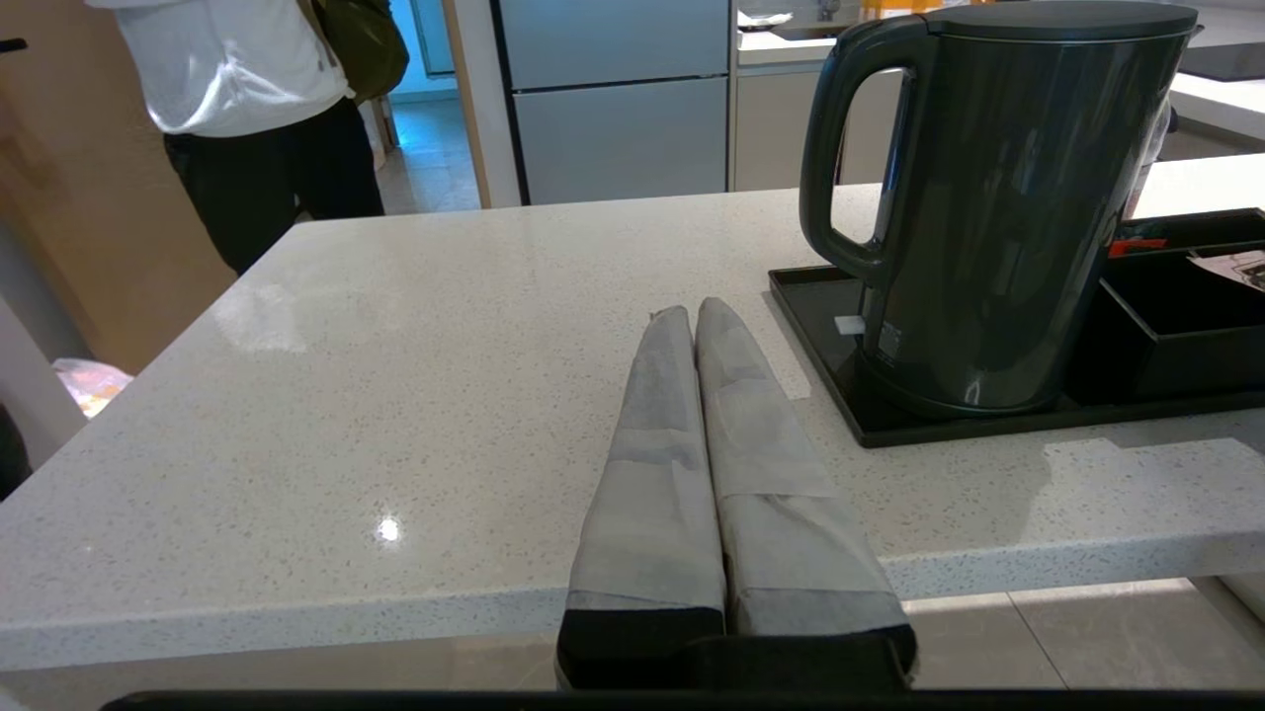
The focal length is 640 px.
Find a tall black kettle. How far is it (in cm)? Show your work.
Pixel: (997, 197)
Edge pixels: (806, 134), (1116, 230)
Span in the image = sqrt((1116 - 806)**2 + (230 - 134)**2) = 325 px
True span ~ 18.6 cm
Distance from the camera = focal length * true span / span in the image = 640 * 18.6 / 325 = 36.6 cm
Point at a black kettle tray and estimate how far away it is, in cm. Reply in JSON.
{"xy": [820, 347], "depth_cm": 52.0}
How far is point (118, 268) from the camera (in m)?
1.927
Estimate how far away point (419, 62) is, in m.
5.624
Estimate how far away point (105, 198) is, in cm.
188.4
